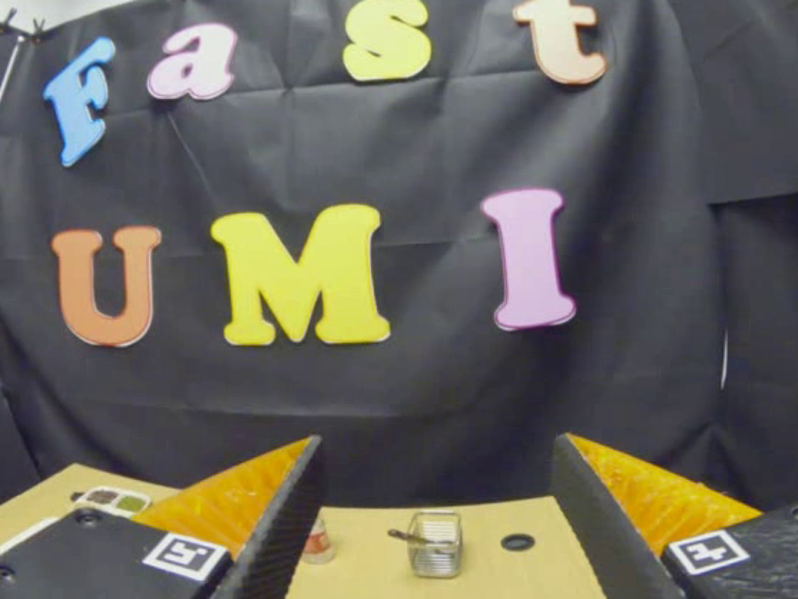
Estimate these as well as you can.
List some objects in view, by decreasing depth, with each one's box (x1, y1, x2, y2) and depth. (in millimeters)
1. pink letter: [481, 188, 576, 331]; 910 mm
2. yellow letter: [212, 203, 390, 345]; 907 mm
3. pink letter: [146, 23, 236, 100]; 897 mm
4. blue letter: [43, 37, 116, 168]; 854 mm
5. yellow letter: [52, 226, 160, 347]; 838 mm
6. clear square container: [407, 510, 463, 579]; 517 mm

